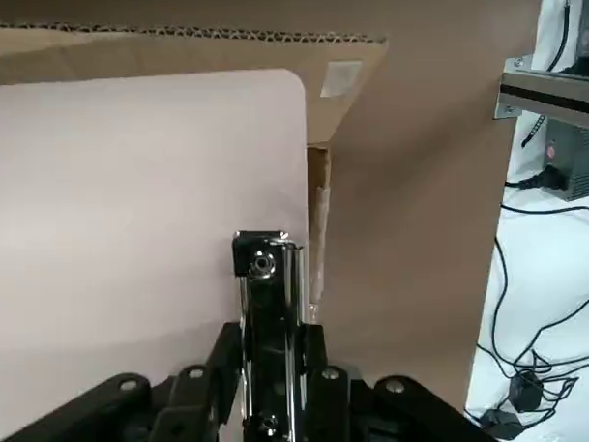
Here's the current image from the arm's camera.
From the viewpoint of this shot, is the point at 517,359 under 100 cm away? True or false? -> true
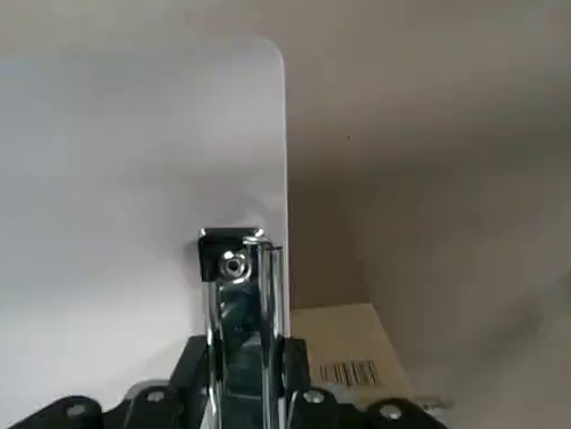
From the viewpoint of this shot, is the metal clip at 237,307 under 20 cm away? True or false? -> true
